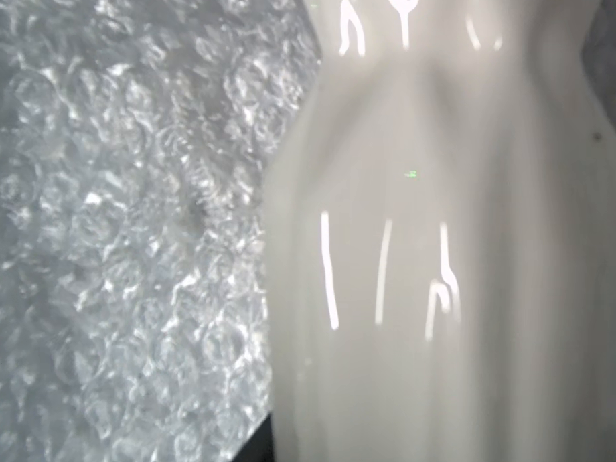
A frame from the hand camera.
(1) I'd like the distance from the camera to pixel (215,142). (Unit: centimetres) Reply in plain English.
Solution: About 11.3cm.
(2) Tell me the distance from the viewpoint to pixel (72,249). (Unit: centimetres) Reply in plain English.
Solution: 12.8cm or so.
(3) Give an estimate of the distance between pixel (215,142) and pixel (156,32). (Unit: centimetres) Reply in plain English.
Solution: I'd say 2.6cm.
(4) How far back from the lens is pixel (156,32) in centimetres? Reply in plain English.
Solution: Somewhere near 10.8cm.
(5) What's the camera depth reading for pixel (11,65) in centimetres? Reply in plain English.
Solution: Around 11.8cm.
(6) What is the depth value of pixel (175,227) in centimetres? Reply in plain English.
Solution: The depth is 12.1cm.
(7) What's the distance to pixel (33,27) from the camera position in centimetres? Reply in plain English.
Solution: Around 11.4cm.
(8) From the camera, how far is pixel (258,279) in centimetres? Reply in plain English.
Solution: The depth is 12.1cm.
